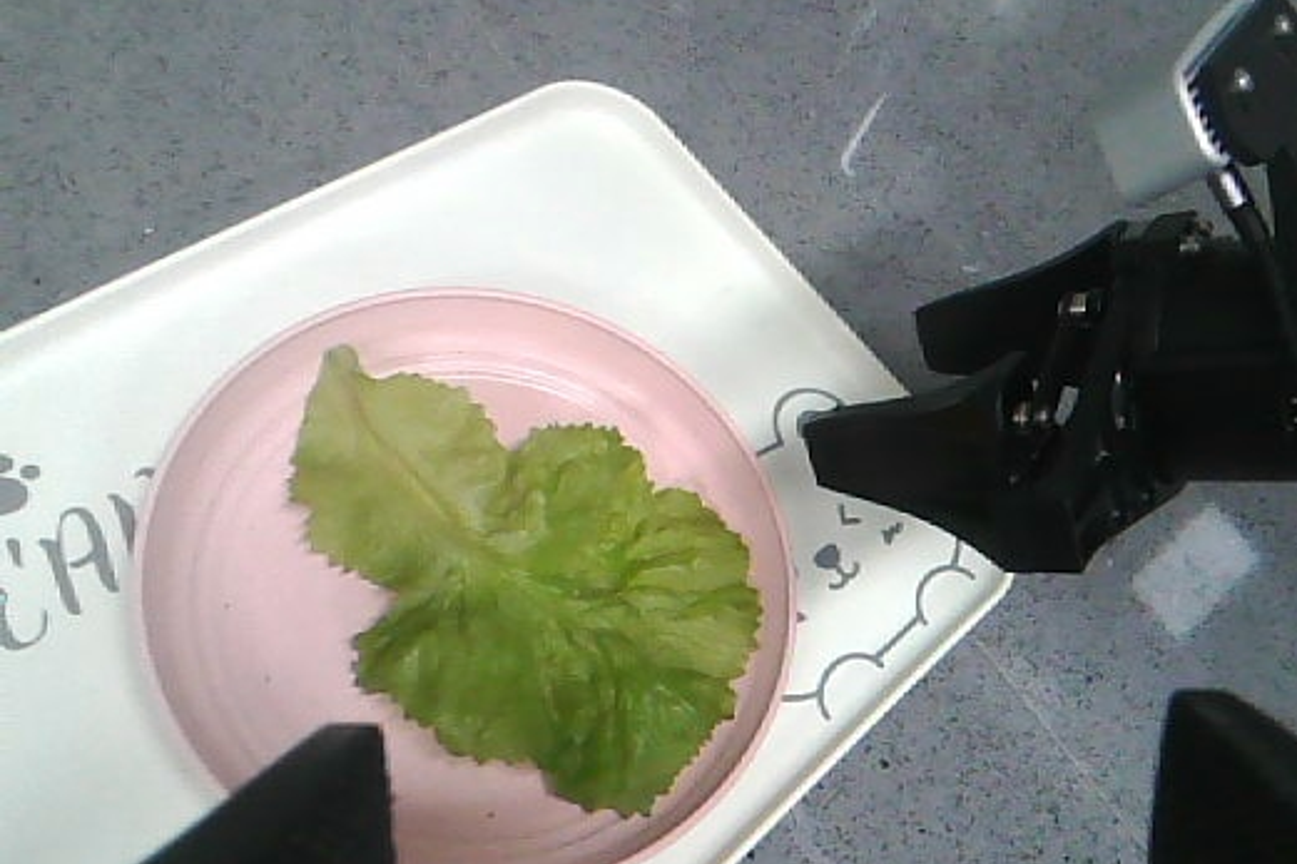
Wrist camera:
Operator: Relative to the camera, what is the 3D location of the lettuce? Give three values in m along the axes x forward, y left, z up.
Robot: 0.378, 0.062, -0.047
